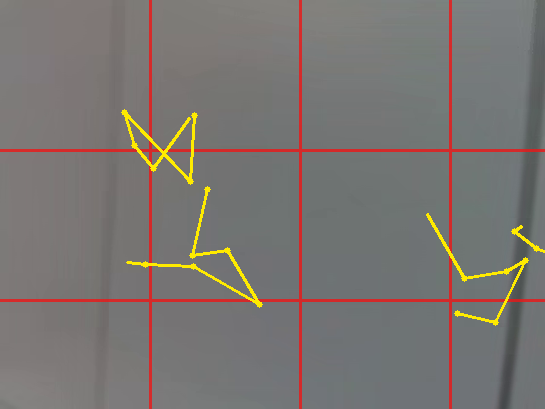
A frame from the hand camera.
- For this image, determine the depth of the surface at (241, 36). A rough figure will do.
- 421 millimeters
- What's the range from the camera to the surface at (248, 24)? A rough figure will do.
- 417 millimeters
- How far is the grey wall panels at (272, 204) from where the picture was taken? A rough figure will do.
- 425 millimeters
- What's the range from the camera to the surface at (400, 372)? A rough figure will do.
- 388 millimeters
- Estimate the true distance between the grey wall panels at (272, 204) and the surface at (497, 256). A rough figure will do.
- 173 millimeters
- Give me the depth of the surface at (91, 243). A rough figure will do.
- 517 millimeters
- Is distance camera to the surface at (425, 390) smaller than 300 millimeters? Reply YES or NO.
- NO
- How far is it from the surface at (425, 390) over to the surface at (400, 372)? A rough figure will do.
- 21 millimeters
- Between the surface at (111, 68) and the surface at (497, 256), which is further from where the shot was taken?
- The surface at (111, 68)
